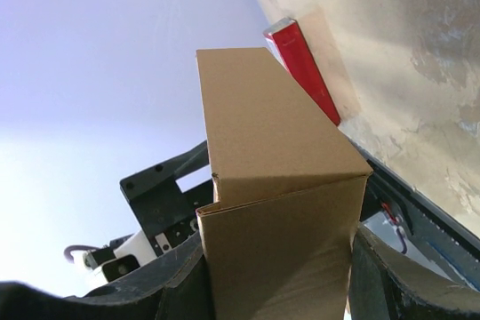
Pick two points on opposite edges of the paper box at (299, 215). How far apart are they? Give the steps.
Actual size ≈ 5.1 cm
Edges: (198, 216), (358, 215)
Apparent size = √((358 - 198)² + (216 - 215)²) = 160 px
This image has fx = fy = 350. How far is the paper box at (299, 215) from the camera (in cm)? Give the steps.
Distance from the camera = focal length · actual size / apparent size = 350 · 5.1 / 160 = 11.2 cm
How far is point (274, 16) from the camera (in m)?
0.610
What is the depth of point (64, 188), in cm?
77.1
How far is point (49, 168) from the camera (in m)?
0.745
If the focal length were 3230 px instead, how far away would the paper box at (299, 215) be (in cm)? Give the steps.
Distance from the camera = focal length · actual size / apparent size = 3230 · 5.1 / 160 = 103.0 cm
